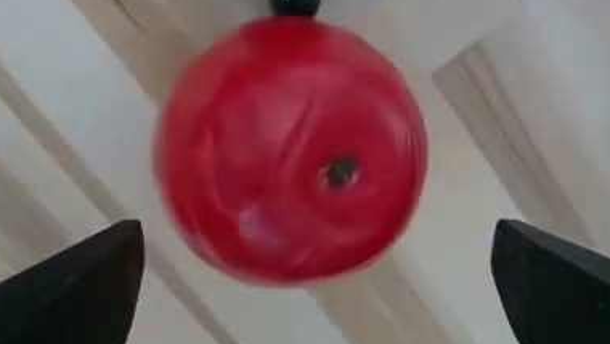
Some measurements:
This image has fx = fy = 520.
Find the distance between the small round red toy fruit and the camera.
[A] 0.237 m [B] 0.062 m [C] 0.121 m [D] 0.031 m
C

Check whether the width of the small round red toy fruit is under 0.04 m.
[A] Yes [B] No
B

